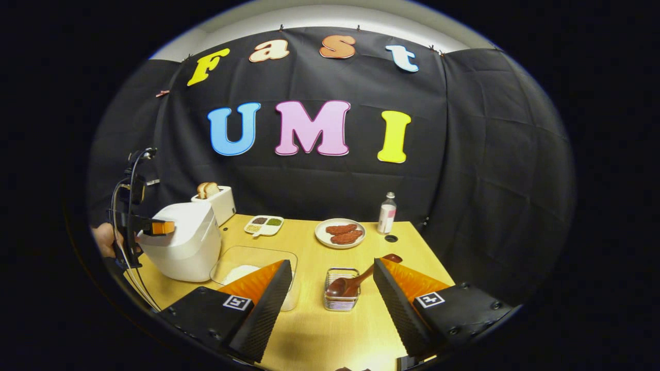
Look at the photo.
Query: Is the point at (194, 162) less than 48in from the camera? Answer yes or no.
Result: yes
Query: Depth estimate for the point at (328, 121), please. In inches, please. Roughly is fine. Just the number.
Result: 29
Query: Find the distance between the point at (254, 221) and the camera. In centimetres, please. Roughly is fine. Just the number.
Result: 70
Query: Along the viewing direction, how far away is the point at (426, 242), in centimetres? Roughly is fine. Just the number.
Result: 93
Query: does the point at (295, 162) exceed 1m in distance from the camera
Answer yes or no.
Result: no
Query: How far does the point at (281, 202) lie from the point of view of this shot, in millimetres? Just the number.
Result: 848
